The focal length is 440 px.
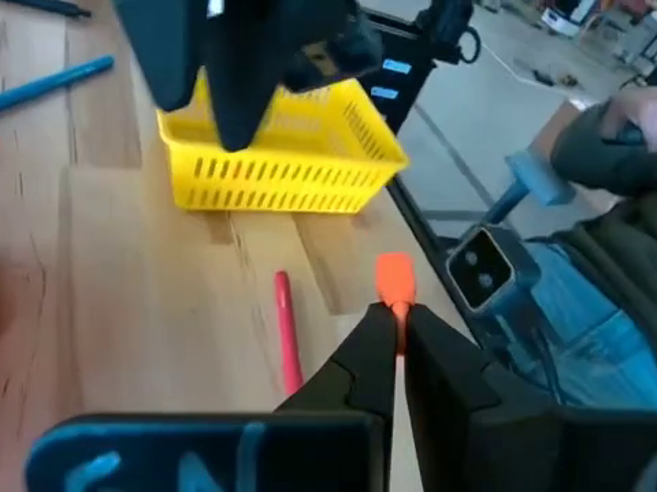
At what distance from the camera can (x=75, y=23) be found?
0.374 metres

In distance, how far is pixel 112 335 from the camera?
206 mm

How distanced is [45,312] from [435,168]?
199.7cm

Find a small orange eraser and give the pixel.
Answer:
(394, 278)

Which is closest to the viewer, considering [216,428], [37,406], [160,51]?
[216,428]

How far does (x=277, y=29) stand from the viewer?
0.491 ft

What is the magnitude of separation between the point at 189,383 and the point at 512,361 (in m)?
0.196

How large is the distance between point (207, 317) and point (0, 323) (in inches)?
3.28

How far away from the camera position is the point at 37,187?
249 mm

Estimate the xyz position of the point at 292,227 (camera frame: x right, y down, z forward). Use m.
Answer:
(-0.023, -0.012, 0.295)

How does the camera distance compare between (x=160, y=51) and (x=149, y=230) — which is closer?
(x=160, y=51)

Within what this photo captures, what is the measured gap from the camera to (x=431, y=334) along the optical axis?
0.084 metres

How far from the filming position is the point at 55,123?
288 millimetres

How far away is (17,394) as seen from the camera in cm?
17.7

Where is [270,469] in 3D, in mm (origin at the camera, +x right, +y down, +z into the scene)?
(-5, 18, 35)

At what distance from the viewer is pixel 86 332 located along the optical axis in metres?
0.204

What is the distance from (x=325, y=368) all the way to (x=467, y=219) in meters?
1.890

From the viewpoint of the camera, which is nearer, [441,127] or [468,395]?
[468,395]
